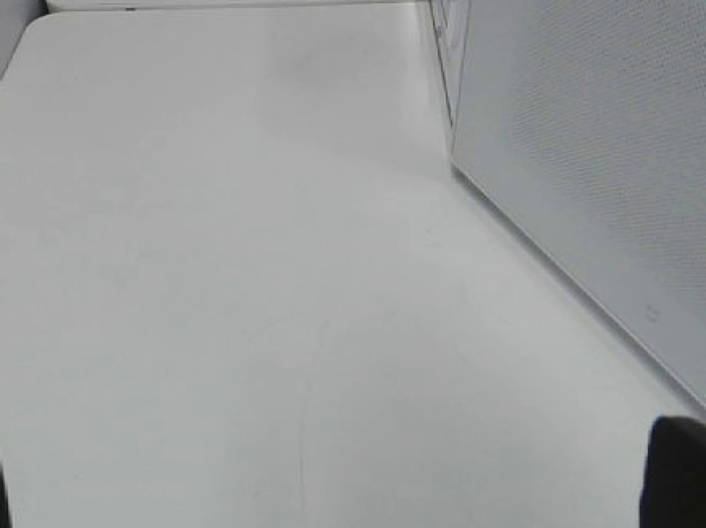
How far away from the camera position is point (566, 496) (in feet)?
1.25

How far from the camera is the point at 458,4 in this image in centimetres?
50.2

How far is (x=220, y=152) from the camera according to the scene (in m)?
0.56

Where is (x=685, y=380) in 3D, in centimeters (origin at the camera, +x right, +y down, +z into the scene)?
(16.5, 5.8, 40.7)

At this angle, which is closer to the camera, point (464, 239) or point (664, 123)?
point (664, 123)

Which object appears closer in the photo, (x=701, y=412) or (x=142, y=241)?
(x=701, y=412)

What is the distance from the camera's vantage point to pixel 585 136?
407mm

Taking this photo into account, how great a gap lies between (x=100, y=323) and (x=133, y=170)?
136 millimetres

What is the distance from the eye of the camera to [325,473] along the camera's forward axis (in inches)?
15.27

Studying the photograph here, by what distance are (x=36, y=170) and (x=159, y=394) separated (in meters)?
0.22

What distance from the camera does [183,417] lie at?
41.1cm

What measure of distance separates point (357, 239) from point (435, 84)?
172mm

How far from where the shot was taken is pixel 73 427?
16.05 inches

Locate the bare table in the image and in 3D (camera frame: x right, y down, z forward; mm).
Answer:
(207,239), at (-92, -15, 499)

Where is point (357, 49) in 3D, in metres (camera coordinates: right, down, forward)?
(0.004, -0.172, 0.641)

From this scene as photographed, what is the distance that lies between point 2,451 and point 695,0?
1.234 ft

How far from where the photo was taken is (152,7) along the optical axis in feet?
2.27

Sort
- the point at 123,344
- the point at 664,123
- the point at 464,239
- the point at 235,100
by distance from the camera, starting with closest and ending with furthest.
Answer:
1. the point at 664,123
2. the point at 123,344
3. the point at 464,239
4. the point at 235,100
